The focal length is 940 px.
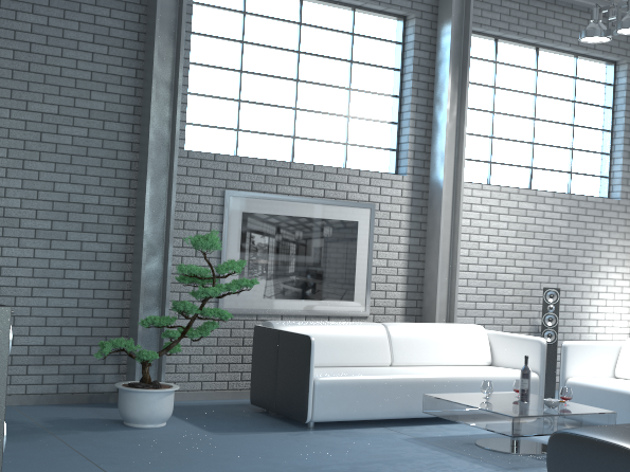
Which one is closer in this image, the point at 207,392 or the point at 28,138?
the point at 28,138

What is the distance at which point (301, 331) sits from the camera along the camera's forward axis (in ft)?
23.6

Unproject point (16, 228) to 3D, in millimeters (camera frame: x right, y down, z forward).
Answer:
(-2185, -58, 6806)

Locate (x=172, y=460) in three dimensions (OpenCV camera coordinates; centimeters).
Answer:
(-81, 128, 531)

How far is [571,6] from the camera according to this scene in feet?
31.7

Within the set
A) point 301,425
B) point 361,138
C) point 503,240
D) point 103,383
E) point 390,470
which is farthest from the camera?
point 503,240

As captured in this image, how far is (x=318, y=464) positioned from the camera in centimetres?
547

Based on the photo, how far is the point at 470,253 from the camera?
9.02 metres

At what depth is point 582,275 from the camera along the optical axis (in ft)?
32.1

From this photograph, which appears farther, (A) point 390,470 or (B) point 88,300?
(B) point 88,300

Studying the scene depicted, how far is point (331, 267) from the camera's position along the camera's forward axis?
26.9 ft

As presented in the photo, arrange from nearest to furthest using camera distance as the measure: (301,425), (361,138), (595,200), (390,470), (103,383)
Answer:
(390,470) < (301,425) < (103,383) < (361,138) < (595,200)

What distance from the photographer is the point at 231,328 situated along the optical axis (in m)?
7.71

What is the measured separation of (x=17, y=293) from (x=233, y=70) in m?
2.59

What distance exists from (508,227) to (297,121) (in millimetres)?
2468

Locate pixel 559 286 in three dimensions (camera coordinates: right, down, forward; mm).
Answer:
(2481, 512, 9617)

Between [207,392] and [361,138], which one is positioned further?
[361,138]

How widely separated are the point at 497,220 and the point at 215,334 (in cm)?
316

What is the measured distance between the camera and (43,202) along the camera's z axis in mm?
6912

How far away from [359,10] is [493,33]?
154cm

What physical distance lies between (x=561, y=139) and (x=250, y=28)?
3724mm

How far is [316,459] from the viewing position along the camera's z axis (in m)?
5.58

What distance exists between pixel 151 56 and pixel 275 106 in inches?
55.1
